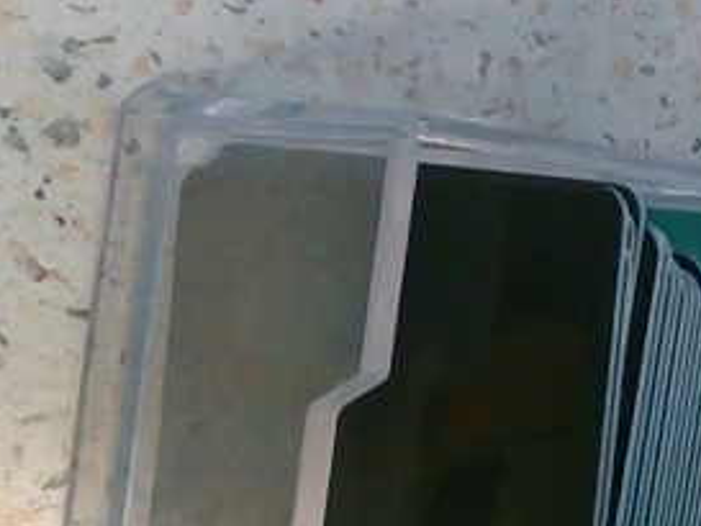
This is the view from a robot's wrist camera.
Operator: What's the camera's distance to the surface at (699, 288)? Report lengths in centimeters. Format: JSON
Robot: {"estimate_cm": 9.6}
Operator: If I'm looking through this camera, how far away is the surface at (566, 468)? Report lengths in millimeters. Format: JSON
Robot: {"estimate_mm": 90}
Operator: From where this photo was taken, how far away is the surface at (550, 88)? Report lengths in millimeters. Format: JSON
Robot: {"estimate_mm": 143}
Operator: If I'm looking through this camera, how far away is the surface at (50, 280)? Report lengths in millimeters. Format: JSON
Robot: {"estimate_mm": 125}
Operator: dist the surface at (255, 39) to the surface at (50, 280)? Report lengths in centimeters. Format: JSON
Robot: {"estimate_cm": 3.8}
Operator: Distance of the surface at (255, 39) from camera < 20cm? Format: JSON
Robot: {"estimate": true}
